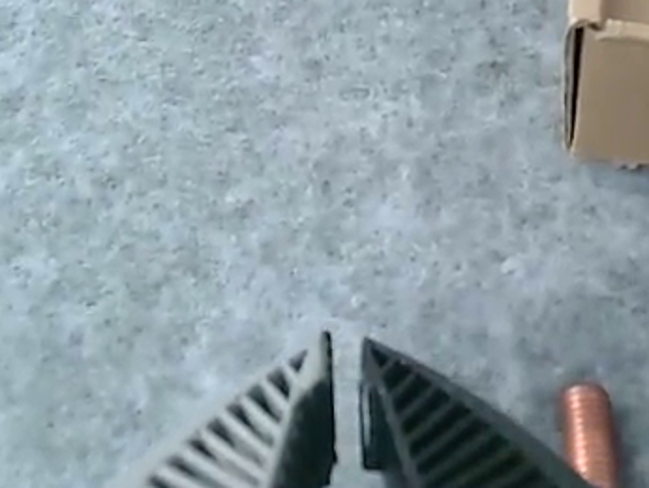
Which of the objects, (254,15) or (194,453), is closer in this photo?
(194,453)

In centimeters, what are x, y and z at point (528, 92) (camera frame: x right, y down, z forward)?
(4.5, -3.4, 18.5)

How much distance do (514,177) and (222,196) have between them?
65 millimetres

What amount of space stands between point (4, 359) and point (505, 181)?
0.112 m

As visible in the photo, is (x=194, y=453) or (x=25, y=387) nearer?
(x=194, y=453)

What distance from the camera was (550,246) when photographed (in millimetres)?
169

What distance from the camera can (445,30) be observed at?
0.647 ft

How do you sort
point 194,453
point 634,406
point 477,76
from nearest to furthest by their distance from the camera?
1. point 194,453
2. point 634,406
3. point 477,76

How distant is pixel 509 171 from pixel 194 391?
7.9 centimetres

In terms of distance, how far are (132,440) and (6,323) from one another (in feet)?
0.137

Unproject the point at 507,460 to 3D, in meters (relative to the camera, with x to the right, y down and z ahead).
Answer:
(0.021, 0.025, 0.096)

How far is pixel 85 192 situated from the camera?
0.662 ft

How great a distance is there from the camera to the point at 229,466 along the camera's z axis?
0.321 ft

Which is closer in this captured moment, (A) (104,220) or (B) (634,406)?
(B) (634,406)

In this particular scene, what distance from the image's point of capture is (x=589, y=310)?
162 millimetres

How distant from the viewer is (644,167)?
0.173m

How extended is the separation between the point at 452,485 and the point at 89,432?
10.3cm

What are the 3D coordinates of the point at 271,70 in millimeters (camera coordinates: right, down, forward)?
(-13, -41, 204)

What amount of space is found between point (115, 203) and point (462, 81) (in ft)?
0.274

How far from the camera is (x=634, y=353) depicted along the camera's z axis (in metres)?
0.156

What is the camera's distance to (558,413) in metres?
0.154

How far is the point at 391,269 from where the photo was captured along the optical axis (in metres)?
0.176

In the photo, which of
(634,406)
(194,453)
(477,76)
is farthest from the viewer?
(477,76)
